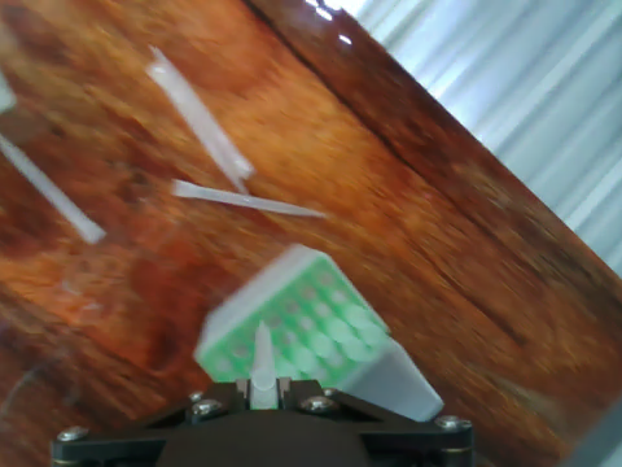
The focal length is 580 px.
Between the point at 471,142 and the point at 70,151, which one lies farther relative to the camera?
the point at 471,142

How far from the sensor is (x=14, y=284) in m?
0.539

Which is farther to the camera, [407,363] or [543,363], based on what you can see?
[543,363]

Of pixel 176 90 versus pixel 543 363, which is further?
pixel 543 363

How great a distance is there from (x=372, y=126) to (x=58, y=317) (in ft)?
1.165

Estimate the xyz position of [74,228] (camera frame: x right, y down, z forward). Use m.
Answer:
(-0.224, -0.004, 0.544)

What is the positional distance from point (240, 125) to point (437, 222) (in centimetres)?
21.9

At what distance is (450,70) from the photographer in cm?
59.1

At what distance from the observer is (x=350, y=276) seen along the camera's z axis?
1.933ft

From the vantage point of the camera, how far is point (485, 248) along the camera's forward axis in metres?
0.609

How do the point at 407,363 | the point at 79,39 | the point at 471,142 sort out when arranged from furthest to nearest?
the point at 471,142
the point at 79,39
the point at 407,363

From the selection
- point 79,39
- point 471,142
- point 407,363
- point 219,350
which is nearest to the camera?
point 219,350

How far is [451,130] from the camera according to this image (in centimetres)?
59.5

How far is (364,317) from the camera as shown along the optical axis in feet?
1.464

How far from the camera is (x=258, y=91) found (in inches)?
22.13

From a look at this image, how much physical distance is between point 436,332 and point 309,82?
282mm

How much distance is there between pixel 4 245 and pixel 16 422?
0.555ft

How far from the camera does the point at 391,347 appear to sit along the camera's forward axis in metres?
0.468

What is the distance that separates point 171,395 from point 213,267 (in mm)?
131

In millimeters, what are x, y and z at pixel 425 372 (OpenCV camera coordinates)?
(116, 142, 608)

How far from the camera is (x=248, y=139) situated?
564 mm

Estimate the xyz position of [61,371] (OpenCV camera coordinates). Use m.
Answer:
(-0.239, 0.132, 0.551)
